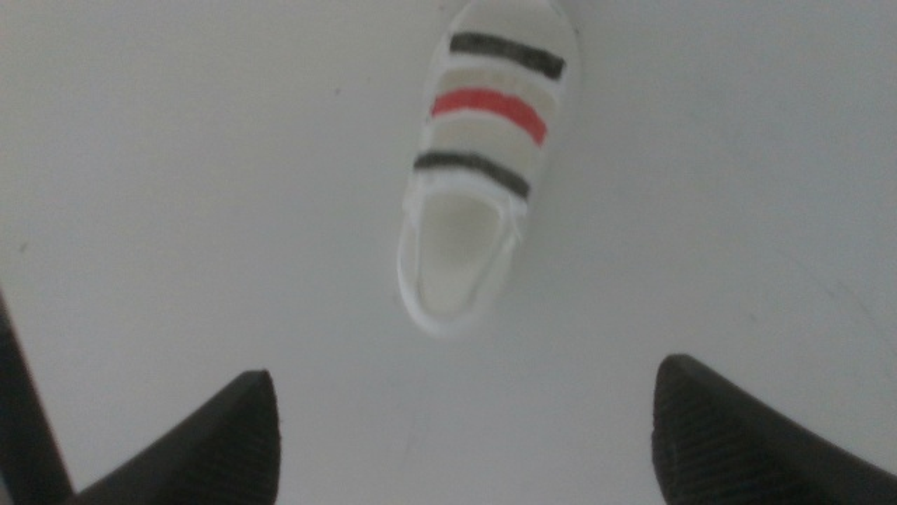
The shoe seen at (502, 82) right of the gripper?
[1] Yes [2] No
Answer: 1
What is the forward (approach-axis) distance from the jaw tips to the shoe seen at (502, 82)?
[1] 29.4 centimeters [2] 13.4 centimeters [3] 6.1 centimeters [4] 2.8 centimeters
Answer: 2
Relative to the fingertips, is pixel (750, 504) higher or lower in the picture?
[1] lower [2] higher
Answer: 1
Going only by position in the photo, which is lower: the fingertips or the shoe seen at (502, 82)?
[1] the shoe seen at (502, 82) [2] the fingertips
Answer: 2
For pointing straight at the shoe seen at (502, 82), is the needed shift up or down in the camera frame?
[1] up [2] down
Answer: 1
